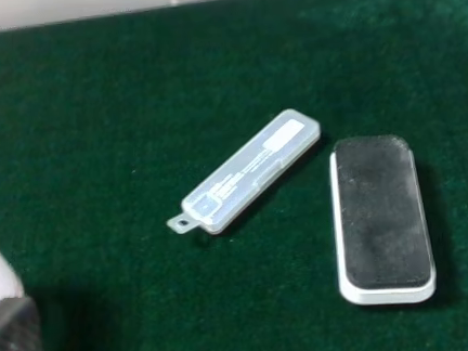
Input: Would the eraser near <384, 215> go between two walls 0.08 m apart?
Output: yes
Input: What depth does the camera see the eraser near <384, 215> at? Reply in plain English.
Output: The camera is separated from the eraser near <384, 215> by 444 mm.
